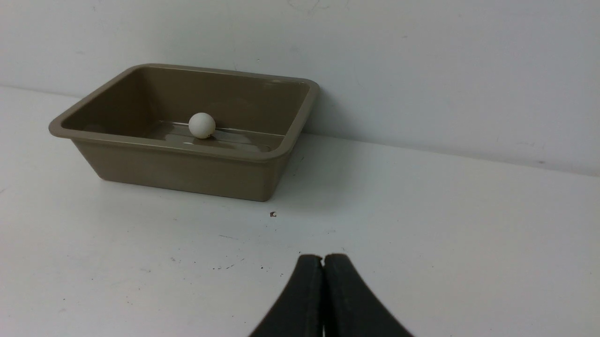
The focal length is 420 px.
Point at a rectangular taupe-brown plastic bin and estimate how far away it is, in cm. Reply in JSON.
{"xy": [123, 125], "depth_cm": 64.4}
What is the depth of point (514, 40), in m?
0.54
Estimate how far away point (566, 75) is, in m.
0.55
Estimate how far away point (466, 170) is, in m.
0.61
